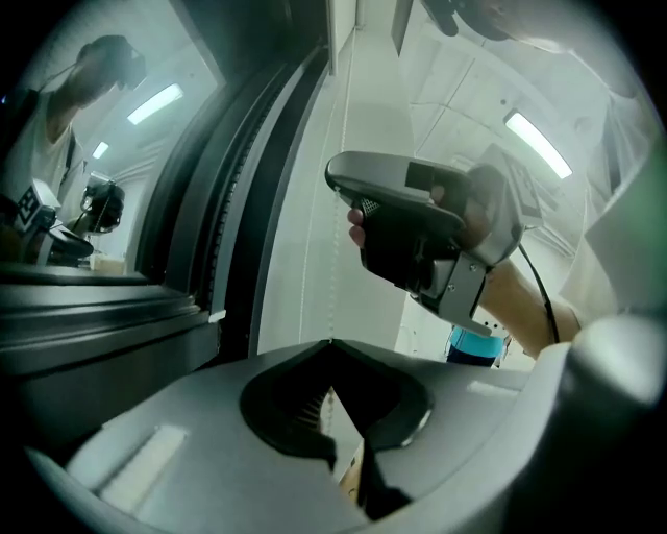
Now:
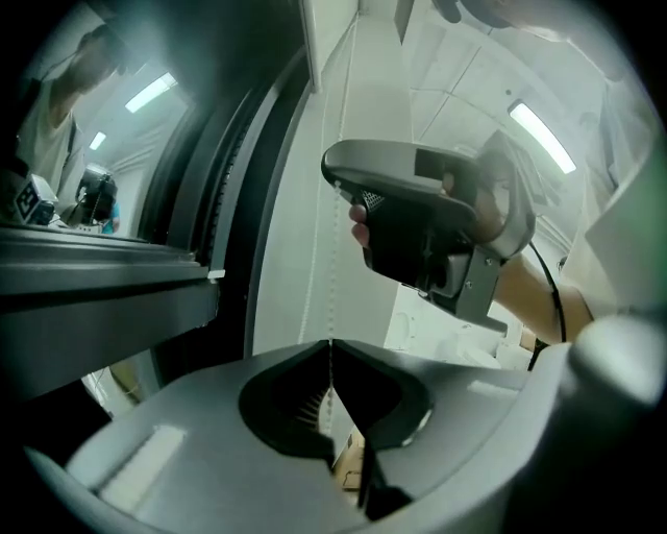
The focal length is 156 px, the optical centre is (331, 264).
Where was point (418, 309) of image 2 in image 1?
[418, 321]
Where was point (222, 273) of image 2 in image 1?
[223, 314]
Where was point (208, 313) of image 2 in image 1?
[210, 351]
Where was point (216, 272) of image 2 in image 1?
[217, 315]
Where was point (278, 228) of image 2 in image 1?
[280, 261]
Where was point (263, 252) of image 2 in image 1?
[264, 287]
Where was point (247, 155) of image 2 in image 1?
[246, 185]
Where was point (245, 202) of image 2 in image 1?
[245, 235]
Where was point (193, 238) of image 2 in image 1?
[192, 276]
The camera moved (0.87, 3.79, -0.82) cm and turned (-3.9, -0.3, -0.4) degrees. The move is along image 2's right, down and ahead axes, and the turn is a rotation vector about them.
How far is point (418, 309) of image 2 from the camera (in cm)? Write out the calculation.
Match in image 1: (418, 321)
Lens distortion: too large to triangulate
Depth by eye ≈ 170.2 cm
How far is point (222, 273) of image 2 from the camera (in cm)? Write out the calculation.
Match in image 1: (223, 314)
Lens distortion: too large to triangulate
Depth by eye ≈ 19.9 cm
